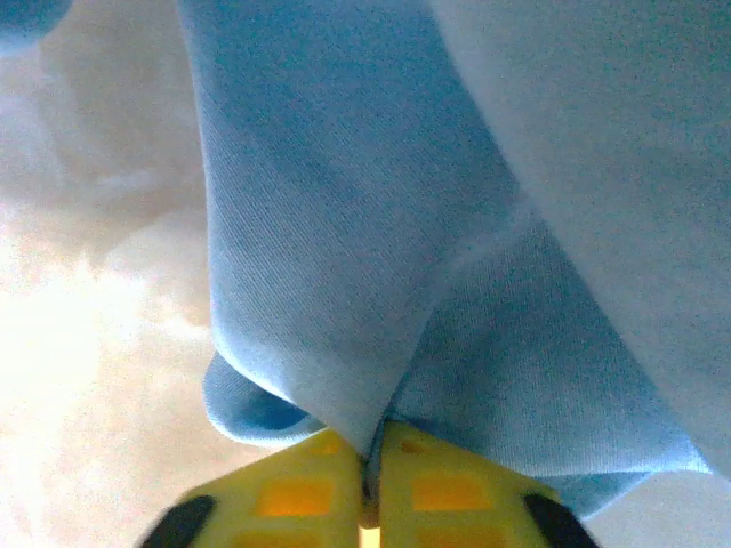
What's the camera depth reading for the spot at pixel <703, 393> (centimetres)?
8.8 cm.
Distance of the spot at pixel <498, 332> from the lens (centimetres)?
9.7 cm.
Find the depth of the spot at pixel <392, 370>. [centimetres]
9.2 cm.
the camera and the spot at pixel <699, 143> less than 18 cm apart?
Yes.
